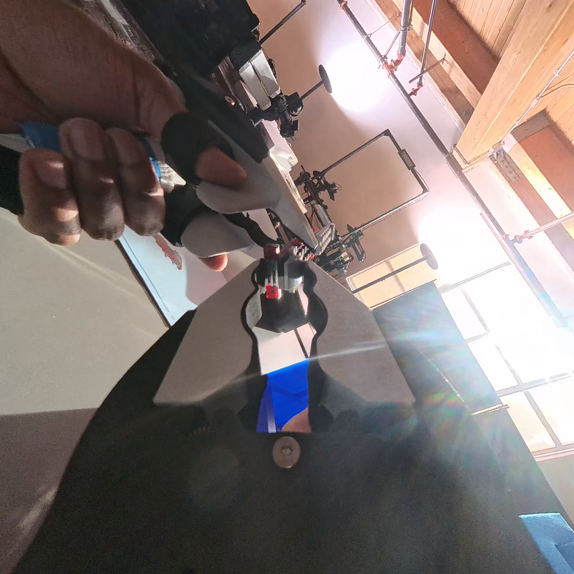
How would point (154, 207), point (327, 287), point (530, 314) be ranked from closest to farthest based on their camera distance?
point (327, 287) < point (154, 207) < point (530, 314)

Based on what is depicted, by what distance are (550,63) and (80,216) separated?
3.296 metres

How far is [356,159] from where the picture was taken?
385.6 cm

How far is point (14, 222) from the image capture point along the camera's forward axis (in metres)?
0.143

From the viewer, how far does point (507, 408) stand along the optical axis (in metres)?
3.017

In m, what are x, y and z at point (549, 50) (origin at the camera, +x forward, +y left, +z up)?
(1.757, -1.918, 1.722)

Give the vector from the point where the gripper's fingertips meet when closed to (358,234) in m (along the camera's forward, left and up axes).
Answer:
(2.966, -0.921, 0.669)

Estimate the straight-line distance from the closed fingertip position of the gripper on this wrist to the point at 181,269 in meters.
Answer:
0.151

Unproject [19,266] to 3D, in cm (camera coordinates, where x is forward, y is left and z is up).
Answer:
(13.5, 15.1, 1.2)

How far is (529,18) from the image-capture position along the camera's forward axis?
169.2 cm

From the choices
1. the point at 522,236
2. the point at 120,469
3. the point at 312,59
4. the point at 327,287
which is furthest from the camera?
the point at 312,59

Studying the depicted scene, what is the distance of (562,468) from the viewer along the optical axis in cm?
290.4

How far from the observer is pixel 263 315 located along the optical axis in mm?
380

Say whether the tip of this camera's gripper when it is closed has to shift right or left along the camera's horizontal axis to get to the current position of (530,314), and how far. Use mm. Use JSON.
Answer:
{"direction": "right", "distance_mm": 3197}

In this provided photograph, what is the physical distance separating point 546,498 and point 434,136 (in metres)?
4.767

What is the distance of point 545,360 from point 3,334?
465.8 centimetres

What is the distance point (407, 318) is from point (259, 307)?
11.990ft

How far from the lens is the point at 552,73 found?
202.7 cm

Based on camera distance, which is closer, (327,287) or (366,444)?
(366,444)

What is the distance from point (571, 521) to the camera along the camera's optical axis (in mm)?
2786

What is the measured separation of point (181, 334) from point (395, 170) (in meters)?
4.347

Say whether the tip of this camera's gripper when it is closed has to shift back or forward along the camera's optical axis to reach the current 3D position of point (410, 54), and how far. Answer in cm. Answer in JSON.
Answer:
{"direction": "forward", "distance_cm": 352.6}

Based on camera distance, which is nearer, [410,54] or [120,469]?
[120,469]

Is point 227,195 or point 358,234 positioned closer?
point 227,195

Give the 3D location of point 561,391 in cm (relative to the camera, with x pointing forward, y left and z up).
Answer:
(302.4, -345.2, -131.2)

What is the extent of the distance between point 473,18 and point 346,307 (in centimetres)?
479.0

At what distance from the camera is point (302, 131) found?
4.203 m
